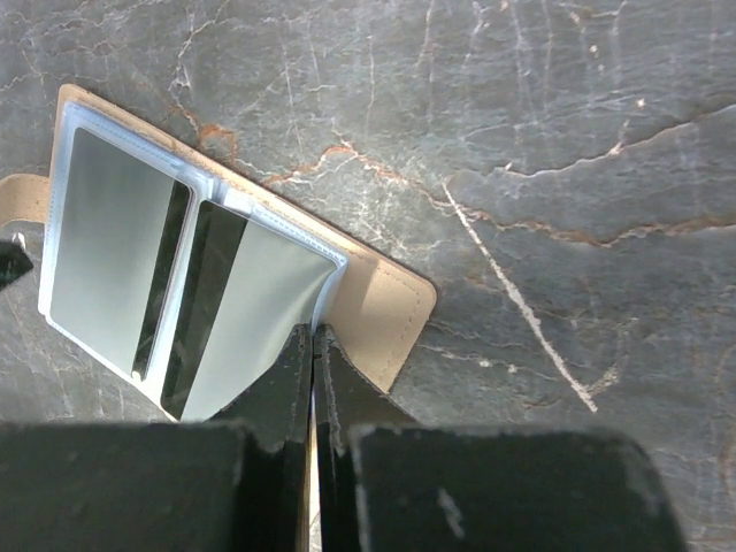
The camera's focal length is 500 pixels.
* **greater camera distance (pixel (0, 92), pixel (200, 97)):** Pixel (0, 92)
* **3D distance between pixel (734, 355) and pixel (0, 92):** 27.2cm
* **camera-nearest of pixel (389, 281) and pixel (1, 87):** Pixel (389, 281)
